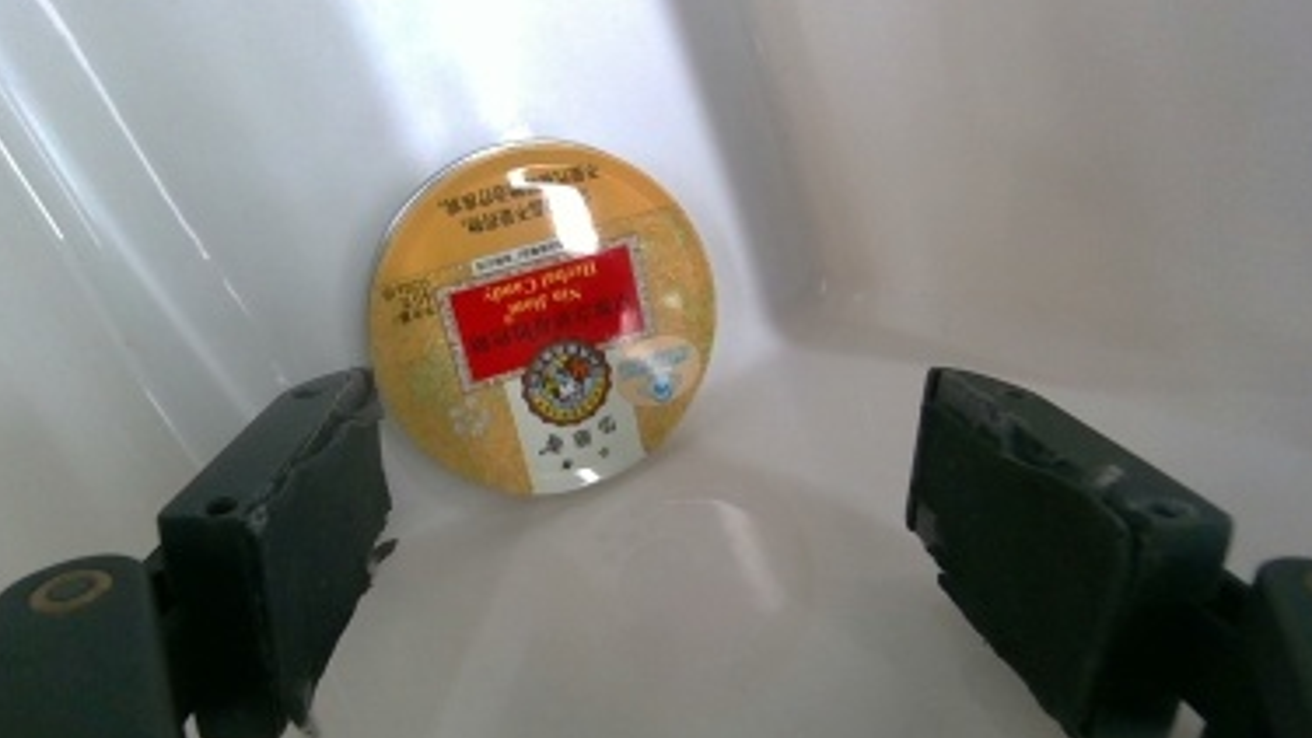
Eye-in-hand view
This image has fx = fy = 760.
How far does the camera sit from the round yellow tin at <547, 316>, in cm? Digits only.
14.8
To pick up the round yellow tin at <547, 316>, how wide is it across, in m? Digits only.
0.068
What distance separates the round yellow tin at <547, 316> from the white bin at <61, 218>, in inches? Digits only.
3.7
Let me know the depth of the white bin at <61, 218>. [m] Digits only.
0.143
